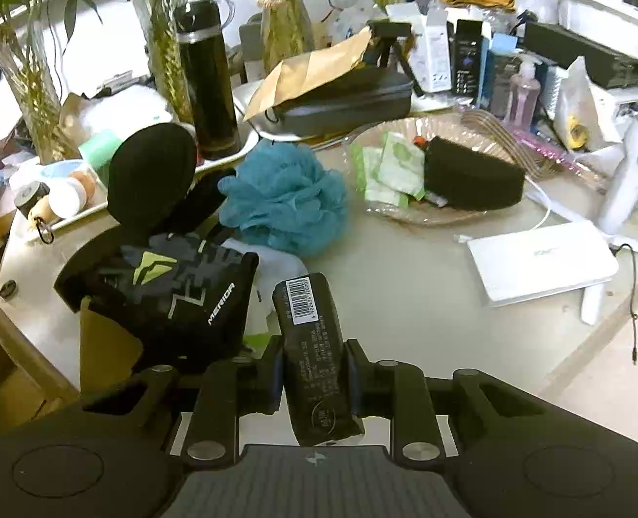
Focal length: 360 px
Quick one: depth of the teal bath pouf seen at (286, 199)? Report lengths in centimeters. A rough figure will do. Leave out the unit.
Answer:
32
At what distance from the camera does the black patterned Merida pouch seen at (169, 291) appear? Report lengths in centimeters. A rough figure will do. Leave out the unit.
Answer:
28
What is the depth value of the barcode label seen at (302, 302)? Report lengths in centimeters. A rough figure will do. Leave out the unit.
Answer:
12
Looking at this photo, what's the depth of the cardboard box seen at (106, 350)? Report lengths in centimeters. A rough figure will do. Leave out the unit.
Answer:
27
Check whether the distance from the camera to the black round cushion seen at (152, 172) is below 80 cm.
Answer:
Yes.
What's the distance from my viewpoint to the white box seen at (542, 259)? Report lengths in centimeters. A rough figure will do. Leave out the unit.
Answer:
31
